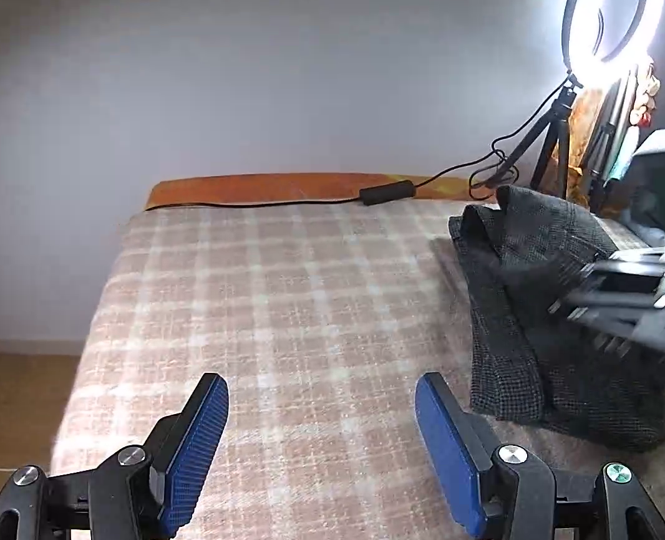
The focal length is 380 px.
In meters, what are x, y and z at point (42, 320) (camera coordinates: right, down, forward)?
(-0.530, 0.090, 0.552)

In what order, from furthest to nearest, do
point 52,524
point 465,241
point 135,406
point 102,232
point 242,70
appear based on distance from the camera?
point 102,232
point 242,70
point 465,241
point 135,406
point 52,524

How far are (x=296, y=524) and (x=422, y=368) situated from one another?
135 mm

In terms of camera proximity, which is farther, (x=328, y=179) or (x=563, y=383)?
(x=328, y=179)

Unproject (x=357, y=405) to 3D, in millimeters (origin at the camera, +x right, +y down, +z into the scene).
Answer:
(15, 83, 226)

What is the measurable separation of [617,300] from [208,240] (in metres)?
0.332

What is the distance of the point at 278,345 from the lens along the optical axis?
0.851 feet

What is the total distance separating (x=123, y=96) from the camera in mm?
378

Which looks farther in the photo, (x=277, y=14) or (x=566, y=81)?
(x=566, y=81)

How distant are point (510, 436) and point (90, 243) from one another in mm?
569

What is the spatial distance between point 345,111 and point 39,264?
1.701ft

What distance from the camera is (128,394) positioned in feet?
0.694

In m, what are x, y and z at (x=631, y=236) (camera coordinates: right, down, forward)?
(0.515, -0.062, 0.514)

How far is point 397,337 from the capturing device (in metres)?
0.275

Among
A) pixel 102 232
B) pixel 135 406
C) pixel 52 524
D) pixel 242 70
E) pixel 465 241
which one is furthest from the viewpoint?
pixel 102 232

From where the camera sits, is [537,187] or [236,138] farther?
[537,187]

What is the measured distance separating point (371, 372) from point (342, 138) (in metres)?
0.327

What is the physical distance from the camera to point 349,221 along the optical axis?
402mm

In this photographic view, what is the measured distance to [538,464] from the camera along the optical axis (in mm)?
68

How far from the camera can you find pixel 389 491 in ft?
0.595

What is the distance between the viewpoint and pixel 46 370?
2.004 ft

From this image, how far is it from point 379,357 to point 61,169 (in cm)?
46.6

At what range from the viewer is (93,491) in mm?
58
